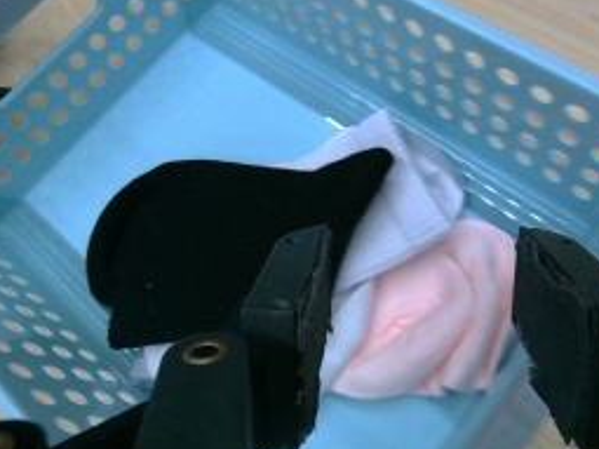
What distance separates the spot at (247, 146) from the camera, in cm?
Roughly 29.1 cm
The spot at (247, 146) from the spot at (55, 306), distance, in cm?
Roughly 12.7 cm
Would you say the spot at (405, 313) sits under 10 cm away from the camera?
No
